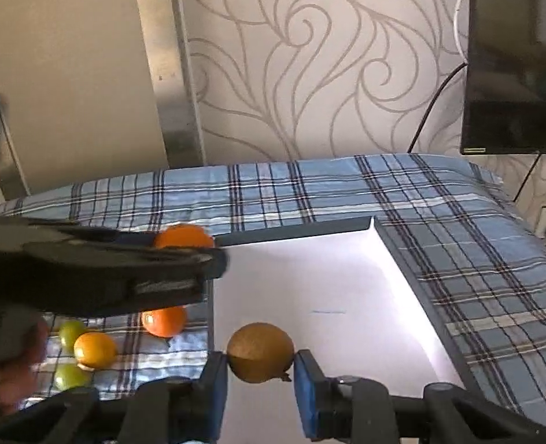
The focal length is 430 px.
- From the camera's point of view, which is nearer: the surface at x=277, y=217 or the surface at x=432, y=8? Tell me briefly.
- Should be the surface at x=277, y=217.
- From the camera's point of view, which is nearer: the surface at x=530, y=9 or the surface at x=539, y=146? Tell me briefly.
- Should be the surface at x=530, y=9.
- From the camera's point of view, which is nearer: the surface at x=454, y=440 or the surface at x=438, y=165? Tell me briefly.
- Should be the surface at x=454, y=440.
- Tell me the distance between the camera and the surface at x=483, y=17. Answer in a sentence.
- It's 56.8 cm away.
